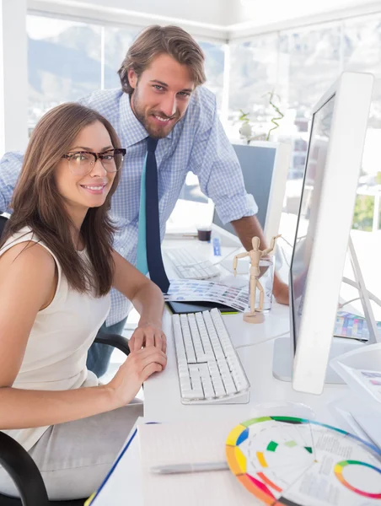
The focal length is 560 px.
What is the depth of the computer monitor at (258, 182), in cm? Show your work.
Opposite edges: (283, 142), (267, 242)
True size ≈ 37.8 cm
Size in pixels = √((283 − 267)² + (242 − 142)²) = 101 px
Depth = focal length × true size ÷ size in pixels = 560 × 37.8 ÷ 101 = 209.6 cm
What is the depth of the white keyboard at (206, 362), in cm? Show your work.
Opposite edges: (213, 308), (213, 404)
True size ≈ 20.3 cm
Size in pixels = 404 − 308 = 96 px
Depth = focal length × true size ÷ size in pixels = 560 × 20.3 ÷ 96 = 118.4 cm
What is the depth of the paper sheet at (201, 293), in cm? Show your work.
Opposite edges: (168, 288), (248, 299)
True size ≈ 25.2 cm
Size in pixels = √((248 − 168)² + (299 − 288)²) = 81 px
Depth = focal length × true size ÷ size in pixels = 560 × 25.2 ÷ 81 = 174.2 cm
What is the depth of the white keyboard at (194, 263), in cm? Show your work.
Opposite edges: (164, 251), (217, 276)
True size ≈ 22.7 cm
Size in pixels = √((217 − 164)² + (276 − 251)²) = 59 px
Depth = focal length × true size ÷ size in pixels = 560 × 22.7 ÷ 59 = 215.5 cm
